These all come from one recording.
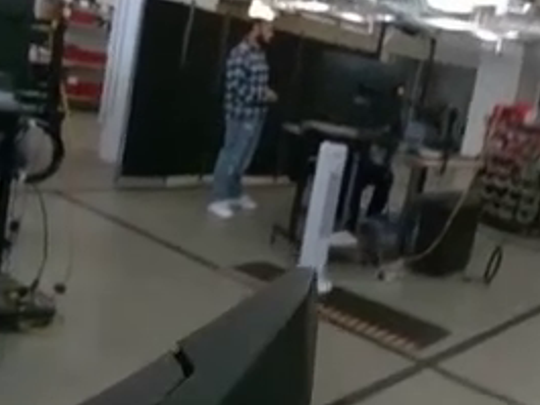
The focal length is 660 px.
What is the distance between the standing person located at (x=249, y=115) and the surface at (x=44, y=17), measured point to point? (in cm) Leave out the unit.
179
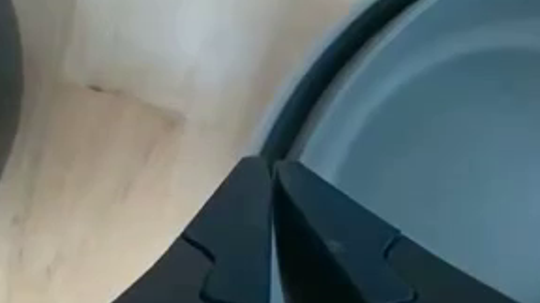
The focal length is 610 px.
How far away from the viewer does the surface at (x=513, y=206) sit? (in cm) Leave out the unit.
19
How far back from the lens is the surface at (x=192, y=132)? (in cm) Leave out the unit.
19
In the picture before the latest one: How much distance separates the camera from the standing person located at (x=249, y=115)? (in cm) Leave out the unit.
418
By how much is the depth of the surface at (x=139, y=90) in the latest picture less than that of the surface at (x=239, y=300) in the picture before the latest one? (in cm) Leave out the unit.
290
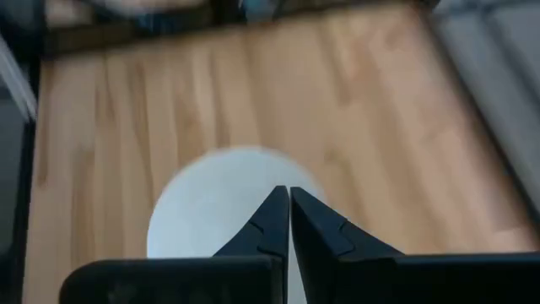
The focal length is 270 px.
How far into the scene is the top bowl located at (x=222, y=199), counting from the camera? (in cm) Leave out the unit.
27
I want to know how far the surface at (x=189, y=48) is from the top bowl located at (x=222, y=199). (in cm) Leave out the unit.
32
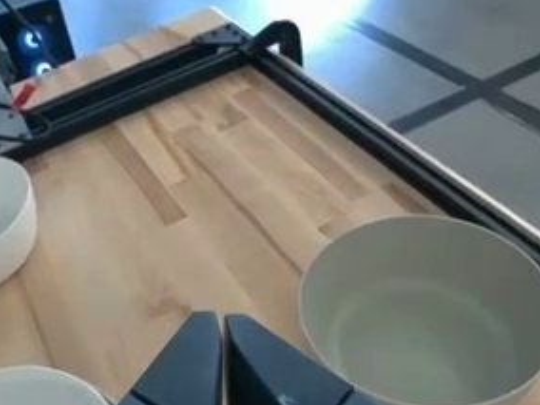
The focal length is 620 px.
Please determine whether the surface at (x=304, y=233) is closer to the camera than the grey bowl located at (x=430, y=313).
no
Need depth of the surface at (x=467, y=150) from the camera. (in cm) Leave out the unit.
197
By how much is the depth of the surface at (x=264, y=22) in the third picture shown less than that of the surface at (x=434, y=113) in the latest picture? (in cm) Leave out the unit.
163
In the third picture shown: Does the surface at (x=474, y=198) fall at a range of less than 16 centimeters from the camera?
no
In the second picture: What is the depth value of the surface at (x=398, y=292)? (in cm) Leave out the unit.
7
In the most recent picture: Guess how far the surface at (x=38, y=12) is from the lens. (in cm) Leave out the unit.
197
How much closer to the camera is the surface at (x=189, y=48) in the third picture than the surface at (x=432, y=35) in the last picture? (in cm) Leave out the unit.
203
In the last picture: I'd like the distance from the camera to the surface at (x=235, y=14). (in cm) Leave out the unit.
286
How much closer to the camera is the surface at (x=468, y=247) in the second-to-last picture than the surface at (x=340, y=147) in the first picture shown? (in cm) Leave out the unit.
285
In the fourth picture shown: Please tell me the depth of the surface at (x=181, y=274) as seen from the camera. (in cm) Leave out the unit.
53
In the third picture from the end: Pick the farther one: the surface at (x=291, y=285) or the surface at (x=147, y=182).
surface at (x=147, y=182)
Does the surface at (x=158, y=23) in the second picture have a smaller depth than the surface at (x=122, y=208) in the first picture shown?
yes
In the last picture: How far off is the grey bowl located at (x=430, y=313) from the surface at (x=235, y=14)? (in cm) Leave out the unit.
257
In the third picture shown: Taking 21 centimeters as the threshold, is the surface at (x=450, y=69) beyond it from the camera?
yes
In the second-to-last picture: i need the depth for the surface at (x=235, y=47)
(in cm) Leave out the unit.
48
